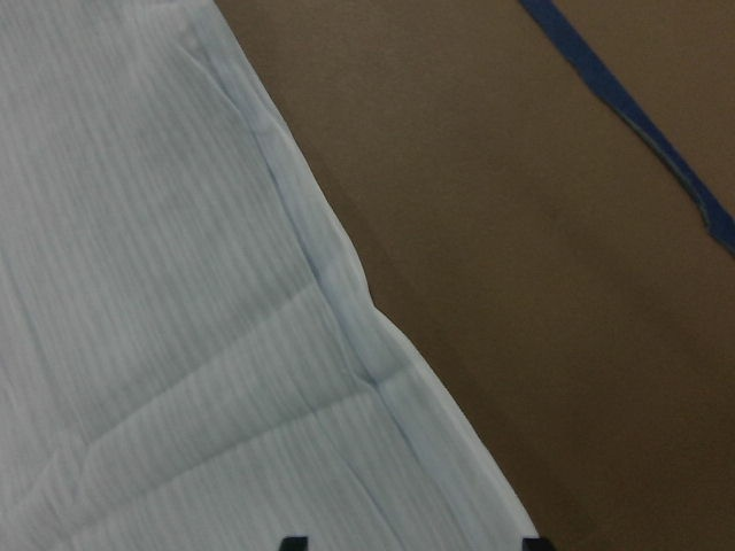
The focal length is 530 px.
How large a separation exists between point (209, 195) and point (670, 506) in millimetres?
199

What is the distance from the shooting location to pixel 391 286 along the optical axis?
0.649ft

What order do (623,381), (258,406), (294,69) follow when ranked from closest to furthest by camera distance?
(623,381) → (258,406) → (294,69)

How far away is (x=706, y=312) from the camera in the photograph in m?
0.177

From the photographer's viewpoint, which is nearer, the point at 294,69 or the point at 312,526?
the point at 312,526

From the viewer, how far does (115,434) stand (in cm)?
20.7

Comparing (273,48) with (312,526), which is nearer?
(312,526)

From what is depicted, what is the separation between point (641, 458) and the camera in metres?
0.174

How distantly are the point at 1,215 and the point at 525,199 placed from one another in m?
0.220

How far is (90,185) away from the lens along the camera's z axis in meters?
0.225

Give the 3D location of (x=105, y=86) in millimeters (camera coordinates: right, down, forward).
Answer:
(-116, -82, 232)

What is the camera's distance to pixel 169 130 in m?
0.224

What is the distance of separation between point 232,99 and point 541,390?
16.7 centimetres

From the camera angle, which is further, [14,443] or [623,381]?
[14,443]

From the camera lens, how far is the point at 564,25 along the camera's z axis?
0.664 ft

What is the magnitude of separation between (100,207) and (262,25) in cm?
10.3

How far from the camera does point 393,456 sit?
18.7 centimetres

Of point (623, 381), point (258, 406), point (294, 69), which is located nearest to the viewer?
point (623, 381)

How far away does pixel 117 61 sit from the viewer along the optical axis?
0.233 m

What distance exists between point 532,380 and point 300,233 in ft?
0.332

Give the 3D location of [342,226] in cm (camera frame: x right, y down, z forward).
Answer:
(-1.0, -1.8, 20.5)

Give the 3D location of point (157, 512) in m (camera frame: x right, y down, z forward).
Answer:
(-0.079, 0.090, 0.200)

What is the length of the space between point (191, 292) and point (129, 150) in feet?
0.226
